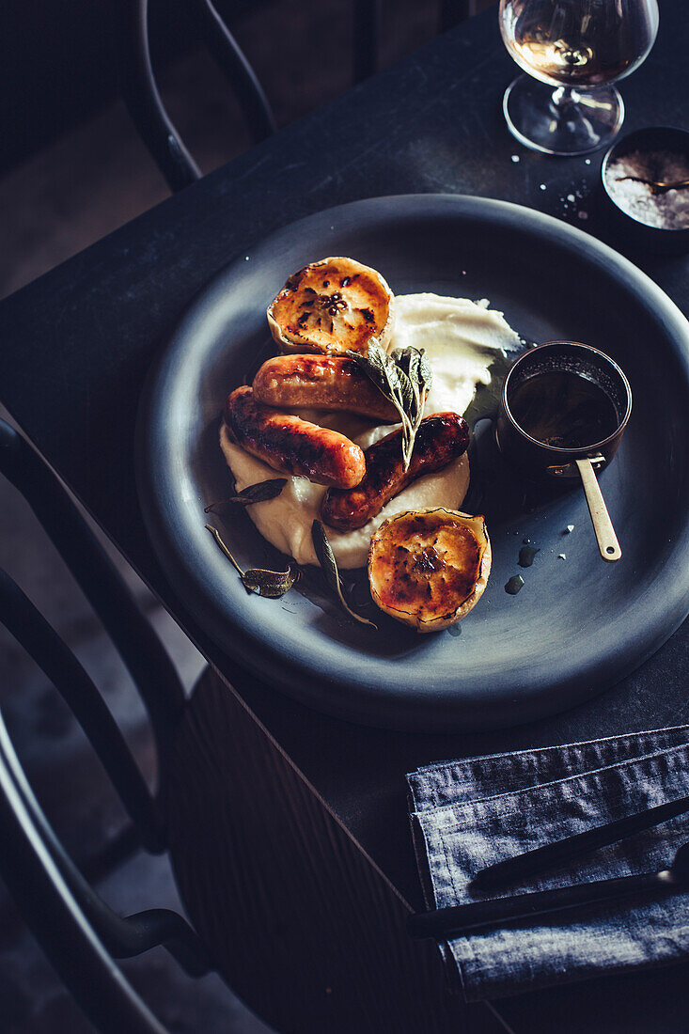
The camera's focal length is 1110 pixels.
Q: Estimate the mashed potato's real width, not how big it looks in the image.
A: about 10.0 centimeters
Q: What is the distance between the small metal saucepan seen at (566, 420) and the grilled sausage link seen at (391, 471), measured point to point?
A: about 10.1 centimeters
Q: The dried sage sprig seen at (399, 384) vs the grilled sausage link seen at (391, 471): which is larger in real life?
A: the grilled sausage link
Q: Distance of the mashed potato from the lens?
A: about 61.2 centimeters
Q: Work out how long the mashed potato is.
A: about 17.5 centimeters
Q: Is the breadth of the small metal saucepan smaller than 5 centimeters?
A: no
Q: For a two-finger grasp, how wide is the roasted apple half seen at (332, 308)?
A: about 6.8 centimeters
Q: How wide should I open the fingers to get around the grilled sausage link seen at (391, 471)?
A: about 2.7 centimeters
